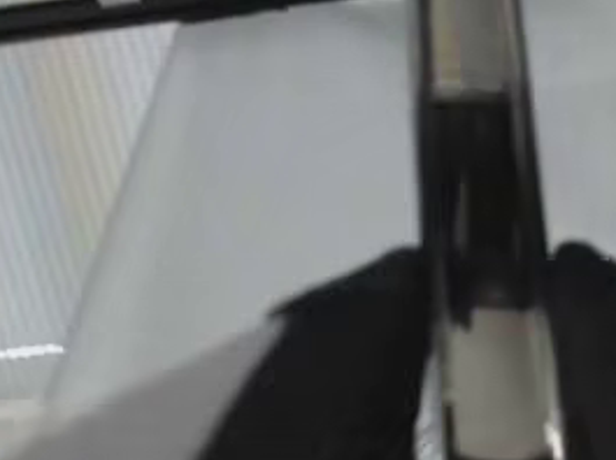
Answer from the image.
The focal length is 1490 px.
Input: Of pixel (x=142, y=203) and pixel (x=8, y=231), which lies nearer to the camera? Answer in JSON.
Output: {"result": "pixel (x=142, y=203)"}
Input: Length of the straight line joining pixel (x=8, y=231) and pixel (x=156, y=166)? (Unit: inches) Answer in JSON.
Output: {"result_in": 16.5}
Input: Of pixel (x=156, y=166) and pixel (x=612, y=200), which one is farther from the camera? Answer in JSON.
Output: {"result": "pixel (x=156, y=166)"}
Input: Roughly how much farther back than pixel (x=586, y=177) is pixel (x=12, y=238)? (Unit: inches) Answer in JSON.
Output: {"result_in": 19.9}
